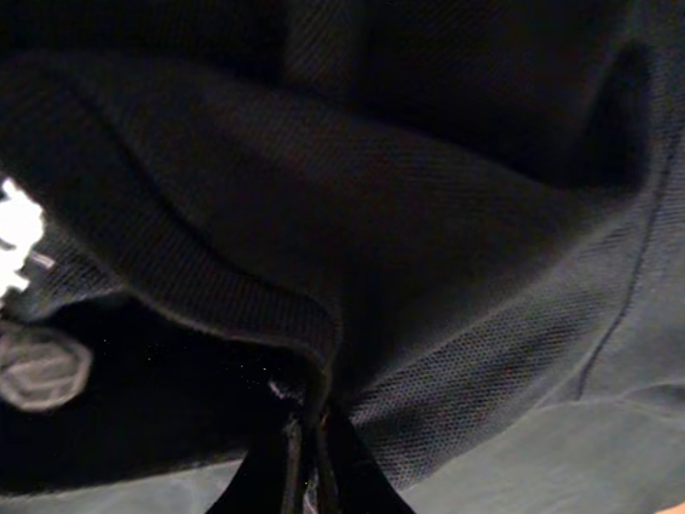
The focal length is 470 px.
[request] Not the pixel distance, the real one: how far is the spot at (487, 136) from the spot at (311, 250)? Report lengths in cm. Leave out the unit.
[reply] 4.1
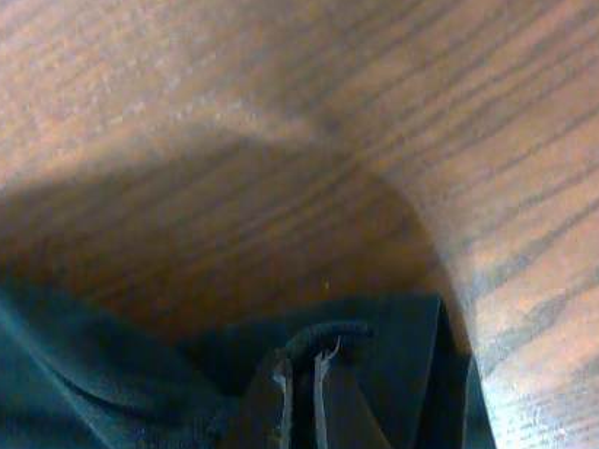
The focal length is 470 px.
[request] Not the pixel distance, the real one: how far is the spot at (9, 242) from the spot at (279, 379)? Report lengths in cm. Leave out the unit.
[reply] 15.4
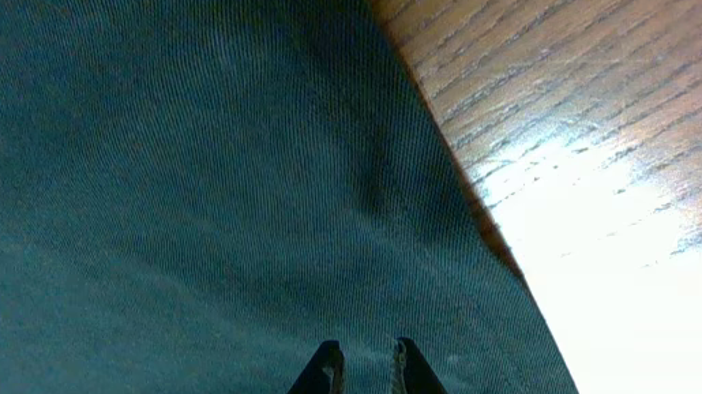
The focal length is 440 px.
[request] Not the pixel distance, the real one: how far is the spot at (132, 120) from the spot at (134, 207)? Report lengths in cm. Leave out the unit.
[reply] 3.0
